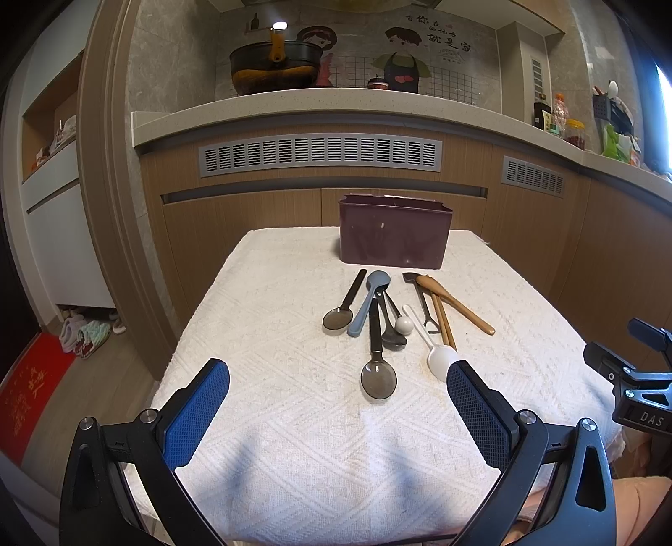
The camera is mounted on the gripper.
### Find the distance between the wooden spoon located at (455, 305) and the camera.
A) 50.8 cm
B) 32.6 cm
B)

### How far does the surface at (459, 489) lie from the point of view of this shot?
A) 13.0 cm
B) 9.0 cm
A)

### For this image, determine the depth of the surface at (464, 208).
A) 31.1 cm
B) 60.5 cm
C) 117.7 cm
B)

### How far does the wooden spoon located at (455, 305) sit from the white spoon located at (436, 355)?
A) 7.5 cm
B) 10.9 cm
B)

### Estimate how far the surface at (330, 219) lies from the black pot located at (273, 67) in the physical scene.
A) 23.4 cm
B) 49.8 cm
B)

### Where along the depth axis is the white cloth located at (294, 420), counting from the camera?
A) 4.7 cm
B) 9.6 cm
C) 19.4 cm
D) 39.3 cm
C)

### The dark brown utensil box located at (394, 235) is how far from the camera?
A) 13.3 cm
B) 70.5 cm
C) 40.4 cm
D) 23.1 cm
C)

